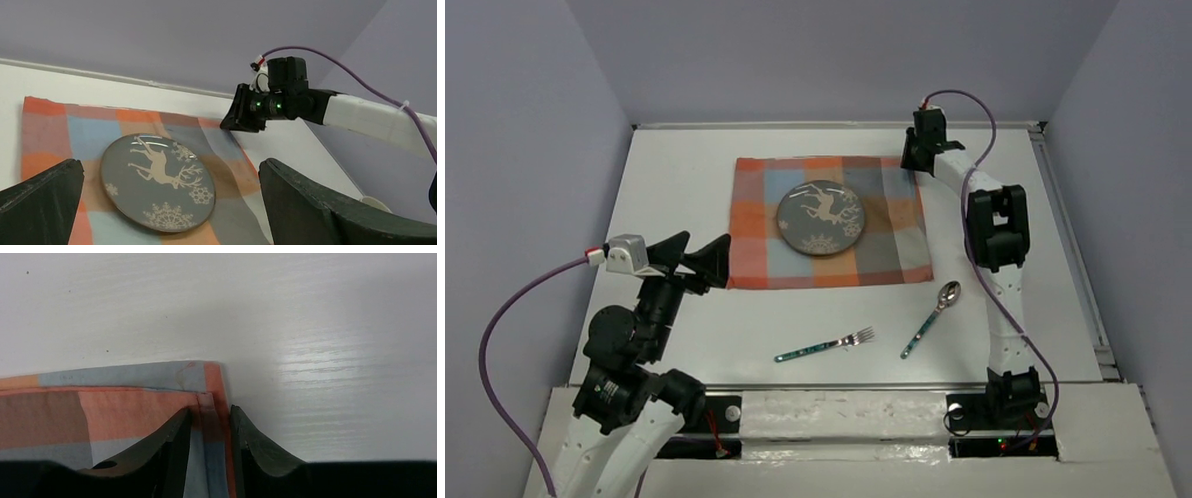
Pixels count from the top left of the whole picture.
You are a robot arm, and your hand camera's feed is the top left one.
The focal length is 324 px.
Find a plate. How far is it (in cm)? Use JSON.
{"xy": [157, 181], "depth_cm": 57.3}
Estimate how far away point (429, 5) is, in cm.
78.0
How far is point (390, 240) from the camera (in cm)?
5.6
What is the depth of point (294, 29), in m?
0.854
